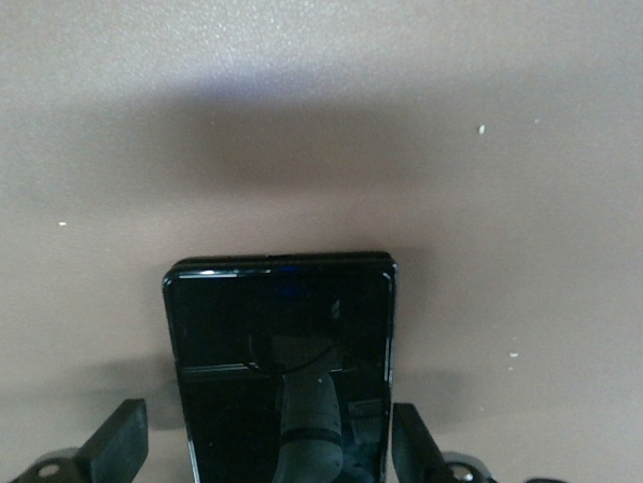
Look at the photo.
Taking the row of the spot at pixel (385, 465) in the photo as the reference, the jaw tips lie above it.
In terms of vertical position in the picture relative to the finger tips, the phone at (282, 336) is further up.
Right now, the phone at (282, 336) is 0.049 metres from the gripper tips.
